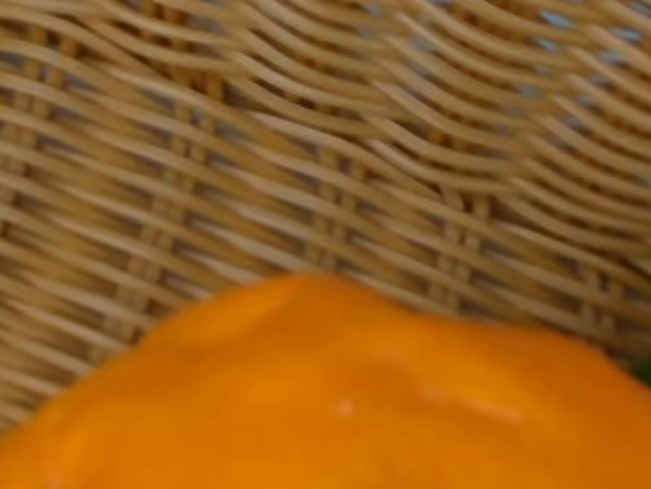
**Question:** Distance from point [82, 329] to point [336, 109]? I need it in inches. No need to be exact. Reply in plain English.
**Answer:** The distance is about 2 in.

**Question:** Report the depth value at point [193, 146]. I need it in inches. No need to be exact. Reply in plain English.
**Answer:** I'd say 8 in.

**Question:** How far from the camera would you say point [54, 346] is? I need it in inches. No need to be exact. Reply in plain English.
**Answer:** Its depth is about 8 in.

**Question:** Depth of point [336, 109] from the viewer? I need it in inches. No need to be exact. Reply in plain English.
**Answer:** 8 in.

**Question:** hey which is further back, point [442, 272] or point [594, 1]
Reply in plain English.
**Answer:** Point [442, 272] is more distant.

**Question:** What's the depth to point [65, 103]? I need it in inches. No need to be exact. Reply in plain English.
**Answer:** 8 in or so.

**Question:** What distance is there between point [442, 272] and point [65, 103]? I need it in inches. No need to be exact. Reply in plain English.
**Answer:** Roughly 3 in in a straight line.

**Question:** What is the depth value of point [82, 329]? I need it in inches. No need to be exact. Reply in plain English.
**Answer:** Approximately 8 in.

